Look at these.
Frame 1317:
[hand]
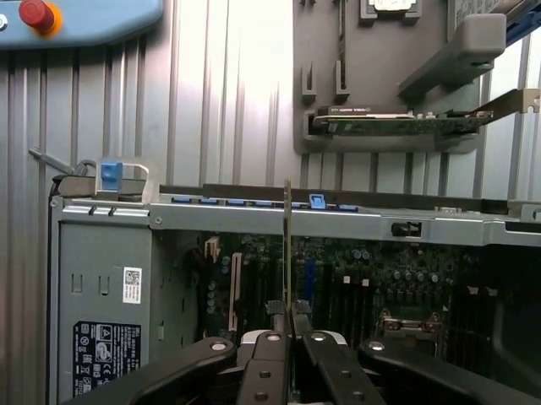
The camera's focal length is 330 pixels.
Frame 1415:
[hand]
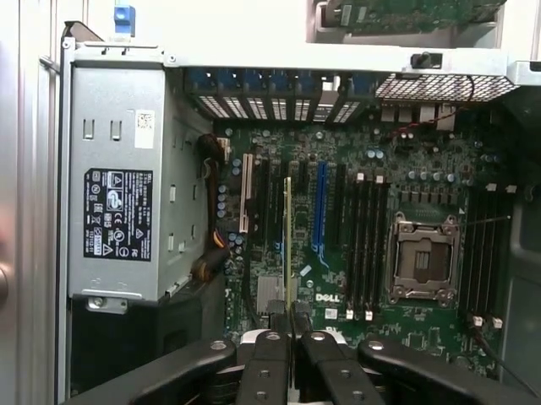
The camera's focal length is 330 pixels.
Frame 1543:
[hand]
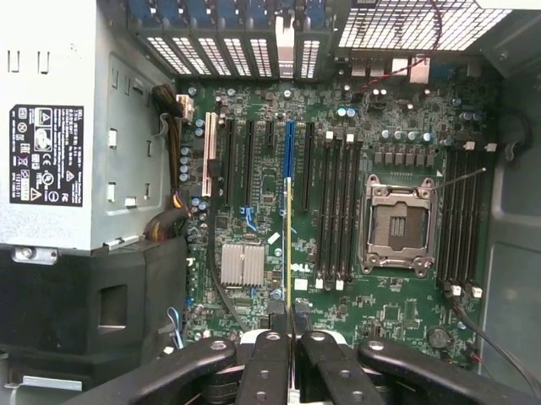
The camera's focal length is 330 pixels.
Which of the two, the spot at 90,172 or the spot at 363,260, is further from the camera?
the spot at 363,260
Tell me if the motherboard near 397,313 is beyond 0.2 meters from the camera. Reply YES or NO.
YES
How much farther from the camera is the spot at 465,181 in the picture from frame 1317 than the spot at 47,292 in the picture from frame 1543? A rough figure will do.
0.16 meters
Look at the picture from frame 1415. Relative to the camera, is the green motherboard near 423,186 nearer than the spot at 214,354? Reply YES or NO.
NO
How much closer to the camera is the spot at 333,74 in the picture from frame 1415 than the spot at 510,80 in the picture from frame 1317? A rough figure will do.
0.12 meters
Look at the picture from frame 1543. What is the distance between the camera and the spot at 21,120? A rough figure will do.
0.21 meters
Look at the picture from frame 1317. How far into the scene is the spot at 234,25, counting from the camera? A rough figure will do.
0.38 meters
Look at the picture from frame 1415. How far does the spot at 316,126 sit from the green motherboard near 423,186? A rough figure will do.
0.13 meters
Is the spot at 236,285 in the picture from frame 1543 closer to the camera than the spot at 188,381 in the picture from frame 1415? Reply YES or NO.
NO
